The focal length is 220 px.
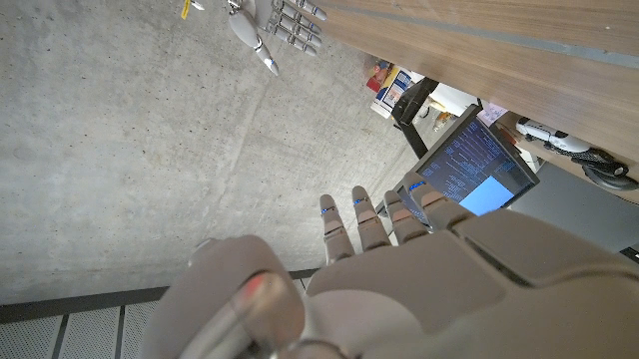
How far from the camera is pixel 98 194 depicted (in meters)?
0.892

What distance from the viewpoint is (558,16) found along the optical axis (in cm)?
20.6

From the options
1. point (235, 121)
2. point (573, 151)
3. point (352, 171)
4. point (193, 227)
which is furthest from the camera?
point (352, 171)

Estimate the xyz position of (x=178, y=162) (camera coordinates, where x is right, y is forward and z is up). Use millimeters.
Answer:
(-619, 963, 113)

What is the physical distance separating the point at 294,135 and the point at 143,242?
90.2 cm

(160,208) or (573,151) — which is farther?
(160,208)

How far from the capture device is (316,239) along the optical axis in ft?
5.917

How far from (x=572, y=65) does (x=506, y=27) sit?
0.263 feet

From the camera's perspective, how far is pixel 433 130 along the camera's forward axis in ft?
4.817

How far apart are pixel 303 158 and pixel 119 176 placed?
810 mm

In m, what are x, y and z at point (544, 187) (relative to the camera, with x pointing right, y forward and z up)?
(1.257, 1.241, 0.012)

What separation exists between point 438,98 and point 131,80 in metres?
1.247

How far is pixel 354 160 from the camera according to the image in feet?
4.837

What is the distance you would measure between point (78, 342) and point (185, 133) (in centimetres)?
99.2

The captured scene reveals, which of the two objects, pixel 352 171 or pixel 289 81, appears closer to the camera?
pixel 289 81

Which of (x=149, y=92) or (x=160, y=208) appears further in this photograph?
(x=160, y=208)

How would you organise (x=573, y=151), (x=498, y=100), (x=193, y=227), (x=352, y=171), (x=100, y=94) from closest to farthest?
(x=498, y=100), (x=573, y=151), (x=100, y=94), (x=193, y=227), (x=352, y=171)

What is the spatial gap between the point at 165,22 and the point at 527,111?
1001 millimetres

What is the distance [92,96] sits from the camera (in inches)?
28.54

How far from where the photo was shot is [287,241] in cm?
163.8

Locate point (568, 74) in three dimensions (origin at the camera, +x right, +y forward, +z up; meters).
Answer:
(0.296, 0.264, 0.127)

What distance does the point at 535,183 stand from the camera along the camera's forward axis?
2.673 feet

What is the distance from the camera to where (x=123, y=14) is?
2.162ft
